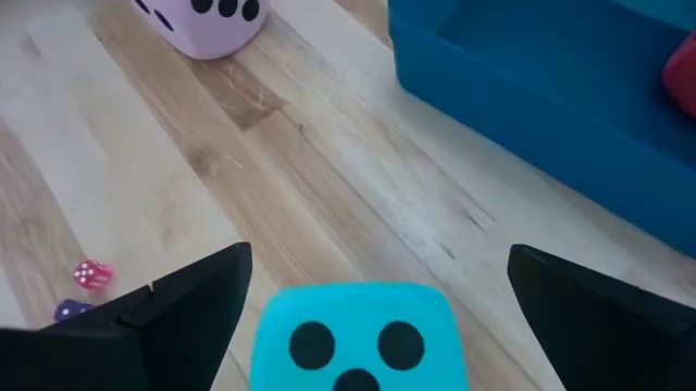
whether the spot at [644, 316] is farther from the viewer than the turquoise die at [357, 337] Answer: No.
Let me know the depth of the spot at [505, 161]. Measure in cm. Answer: About 23.7 cm.
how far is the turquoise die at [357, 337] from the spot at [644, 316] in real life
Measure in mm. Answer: About 88 mm.
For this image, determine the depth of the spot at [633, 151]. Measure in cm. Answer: About 16.8 cm.
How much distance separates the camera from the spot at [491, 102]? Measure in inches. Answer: About 8.2 in.
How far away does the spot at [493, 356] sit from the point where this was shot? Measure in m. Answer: About 0.195 m.
